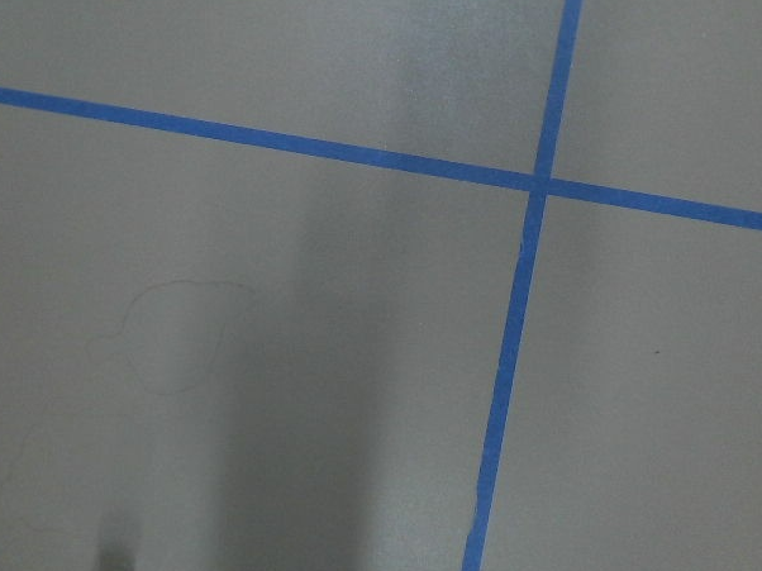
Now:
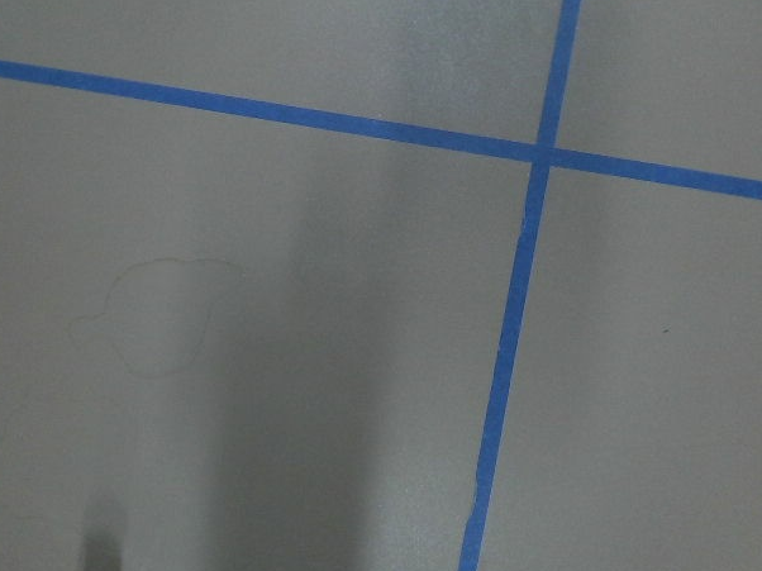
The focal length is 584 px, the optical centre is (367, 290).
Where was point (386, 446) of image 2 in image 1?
[390, 461]
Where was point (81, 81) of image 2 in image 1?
[102, 112]
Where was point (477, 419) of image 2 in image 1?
[478, 436]
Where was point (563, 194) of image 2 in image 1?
[559, 221]
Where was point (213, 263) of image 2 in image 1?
[225, 286]
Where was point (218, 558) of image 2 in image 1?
[227, 570]
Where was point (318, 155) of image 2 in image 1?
[326, 183]
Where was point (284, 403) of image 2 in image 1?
[292, 419]
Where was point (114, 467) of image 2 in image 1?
[128, 481]
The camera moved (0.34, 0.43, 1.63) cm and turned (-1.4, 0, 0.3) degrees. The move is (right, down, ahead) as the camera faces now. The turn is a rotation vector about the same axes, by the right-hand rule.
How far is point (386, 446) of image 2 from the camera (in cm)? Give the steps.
In image 1: (390, 461)
Lens distortion: small
Corrected for the turn = (390, 461) rotated by (1.4, 0, -0.3) degrees = (391, 445)
Disparity in x = 391 - 386 = 5 px, too small to triangulate
Depth by eye ≈ 32.9 cm
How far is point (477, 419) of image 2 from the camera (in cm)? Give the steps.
In image 1: (478, 436)
Lens distortion: small
Corrected for the turn = (478, 436) rotated by (1.4, 0, -0.3) degrees = (478, 420)
Disparity in x = 478 - 477 = 1 px, too small to triangulate
Depth by eye ≈ 32.6 cm
